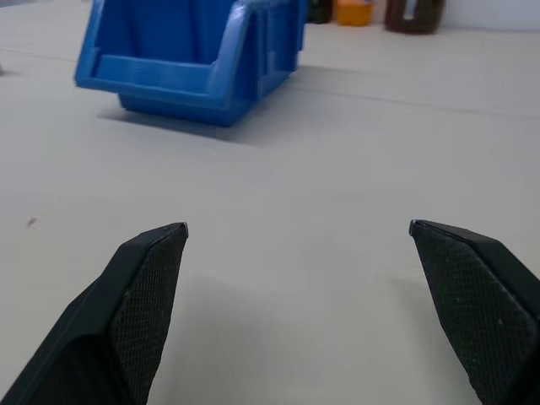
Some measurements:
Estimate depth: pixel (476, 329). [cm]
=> roughly 7.1 cm
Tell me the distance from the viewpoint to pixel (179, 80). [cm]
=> roughly 21.4 cm
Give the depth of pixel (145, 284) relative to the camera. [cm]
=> roughly 7.0 cm
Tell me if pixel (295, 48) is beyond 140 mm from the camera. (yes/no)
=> yes
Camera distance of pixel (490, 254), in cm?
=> roughly 7.1 cm
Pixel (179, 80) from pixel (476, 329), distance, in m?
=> roughly 0.207 m
